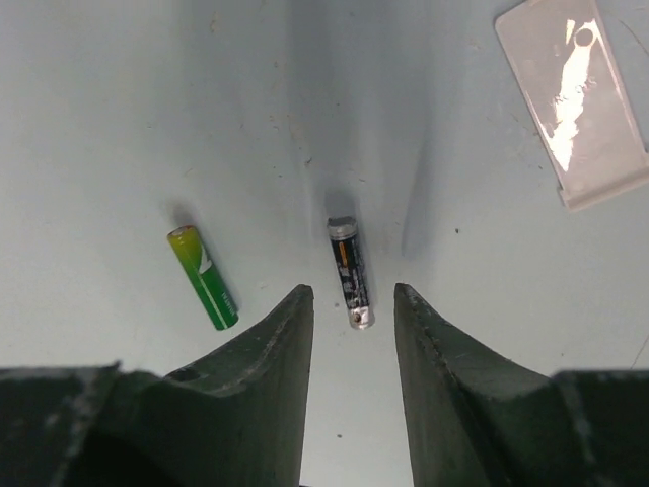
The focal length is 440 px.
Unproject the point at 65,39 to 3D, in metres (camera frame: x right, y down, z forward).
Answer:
(-0.083, -0.066, 0.145)

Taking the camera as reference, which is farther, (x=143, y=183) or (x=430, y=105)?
(x=143, y=183)

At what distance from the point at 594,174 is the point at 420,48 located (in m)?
0.07

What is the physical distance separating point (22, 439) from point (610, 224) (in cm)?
15.2

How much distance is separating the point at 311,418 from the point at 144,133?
0.14 metres

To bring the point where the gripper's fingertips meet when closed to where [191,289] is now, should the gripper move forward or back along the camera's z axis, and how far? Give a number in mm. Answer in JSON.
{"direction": "forward", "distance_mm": 34}

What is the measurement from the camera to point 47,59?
0.492 ft

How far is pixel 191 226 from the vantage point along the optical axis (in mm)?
166

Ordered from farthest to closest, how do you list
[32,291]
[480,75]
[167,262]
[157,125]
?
[32,291] > [167,262] > [157,125] > [480,75]

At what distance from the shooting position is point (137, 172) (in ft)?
0.53

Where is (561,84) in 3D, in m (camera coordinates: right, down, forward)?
(0.067, -0.045, 0.118)

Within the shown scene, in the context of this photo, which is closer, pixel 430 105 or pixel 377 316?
pixel 430 105

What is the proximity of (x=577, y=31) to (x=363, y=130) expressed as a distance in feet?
0.21

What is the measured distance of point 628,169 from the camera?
124mm

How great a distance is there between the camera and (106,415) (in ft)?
0.12

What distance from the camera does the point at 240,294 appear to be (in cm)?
17.9

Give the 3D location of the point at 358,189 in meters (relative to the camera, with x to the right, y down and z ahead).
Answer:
(0.012, -0.018, 0.147)

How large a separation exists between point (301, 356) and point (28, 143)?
13.1 centimetres

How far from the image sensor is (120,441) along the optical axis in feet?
0.12

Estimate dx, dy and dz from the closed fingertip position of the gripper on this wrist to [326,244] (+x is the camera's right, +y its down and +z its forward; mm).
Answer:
(-9, -18, 10)

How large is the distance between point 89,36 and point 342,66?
8.2cm

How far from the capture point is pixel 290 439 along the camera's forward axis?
0.10 meters

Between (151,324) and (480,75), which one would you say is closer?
(480,75)

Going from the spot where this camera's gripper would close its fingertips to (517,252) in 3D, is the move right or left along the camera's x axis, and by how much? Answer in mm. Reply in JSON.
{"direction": "right", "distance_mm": 56}

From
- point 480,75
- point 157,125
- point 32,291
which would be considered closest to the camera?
point 480,75

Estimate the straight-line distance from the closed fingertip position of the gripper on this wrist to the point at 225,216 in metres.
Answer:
0.06

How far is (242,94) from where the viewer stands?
5.53 inches
